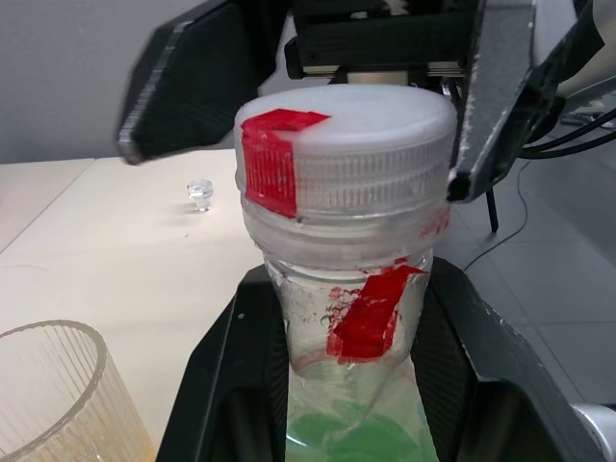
Please tell me the depth of the spot at [204, 27] as seen from the camera. Give it in cm.
7.7 cm
Quick sanity check: the spot at [356, 393] more than 6.1 cm out from the camera? Answer yes or no.
Yes
Along the viewing direction, how far away is the spot at [149, 148] (cm)?
6.7 cm
distance from camera to the spot at [177, 214] (cm)?
43.4 cm
If I'm looking through this camera, how far away is the spot at [445, 305] (cm)?
6.3 cm
the spot at [36, 245] further from lens than the spot at [389, 338]
Answer yes or no.
Yes
